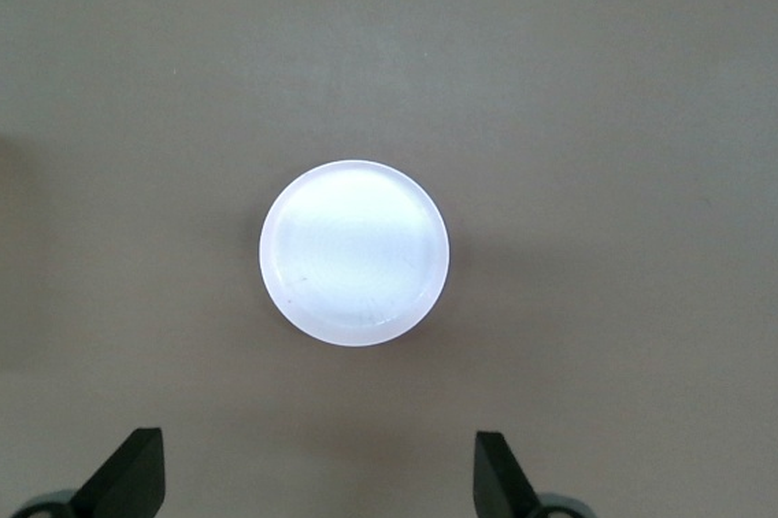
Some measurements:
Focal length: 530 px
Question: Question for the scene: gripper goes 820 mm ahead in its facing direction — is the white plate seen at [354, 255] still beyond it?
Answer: no

